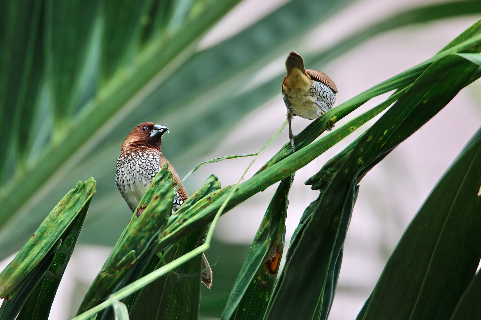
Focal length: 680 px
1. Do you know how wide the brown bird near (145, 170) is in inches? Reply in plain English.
The estimated width of the brown bird near (145, 170) is 1.4 in.
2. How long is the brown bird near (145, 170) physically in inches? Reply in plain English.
The longest measurement of the brown bird near (145, 170) is around 4.1 in.
